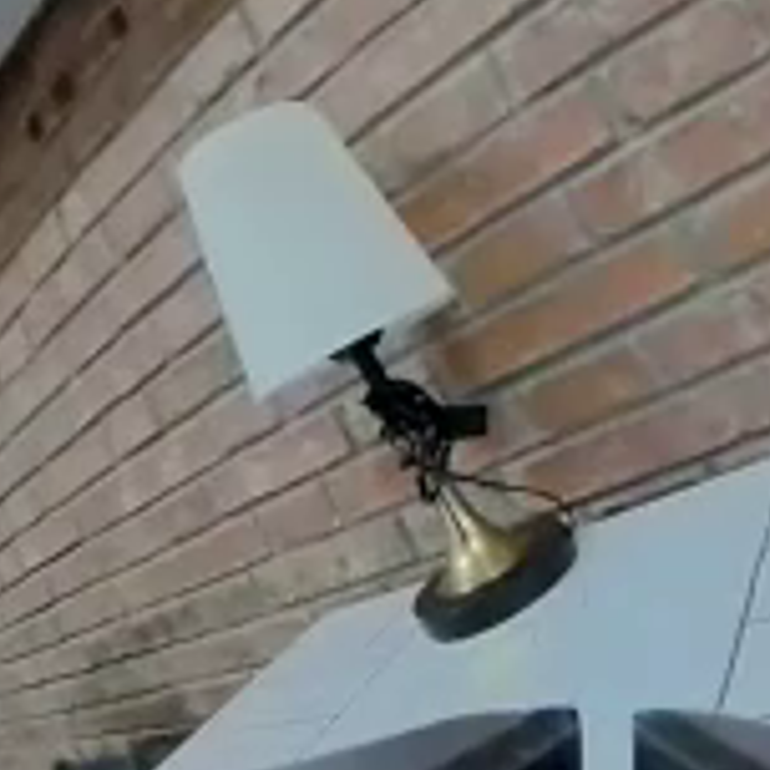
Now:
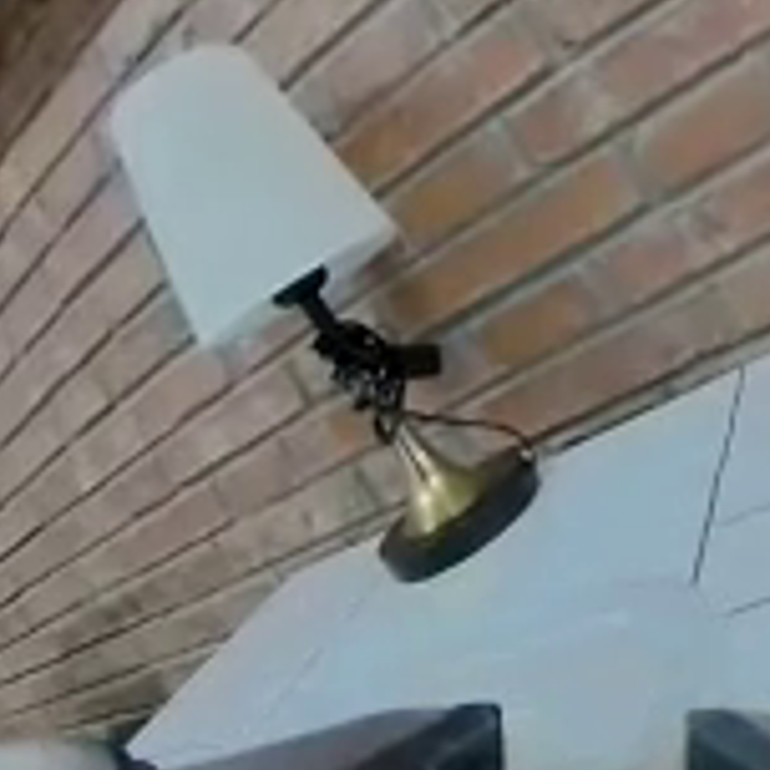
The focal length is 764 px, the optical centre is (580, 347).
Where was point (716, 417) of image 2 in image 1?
[758, 504]
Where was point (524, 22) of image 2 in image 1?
[591, 96]
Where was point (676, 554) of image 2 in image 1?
[710, 649]
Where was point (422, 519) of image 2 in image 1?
[460, 579]
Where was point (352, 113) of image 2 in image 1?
[415, 173]
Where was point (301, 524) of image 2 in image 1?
[337, 566]
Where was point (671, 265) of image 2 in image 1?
[722, 344]
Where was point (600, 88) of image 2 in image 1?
[663, 166]
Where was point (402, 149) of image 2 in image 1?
[463, 211]
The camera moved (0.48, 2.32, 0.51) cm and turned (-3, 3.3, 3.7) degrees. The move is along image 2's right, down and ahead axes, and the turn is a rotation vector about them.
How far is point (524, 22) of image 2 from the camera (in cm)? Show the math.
Same point in image 1: (591, 96)
Lens distortion: too large to triangulate
Estimated depth ≈ 51.9 cm
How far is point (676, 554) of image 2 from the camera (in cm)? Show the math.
Same point in image 1: (710, 649)
Lens distortion: too large to triangulate
Estimated depth ≈ 34.9 cm
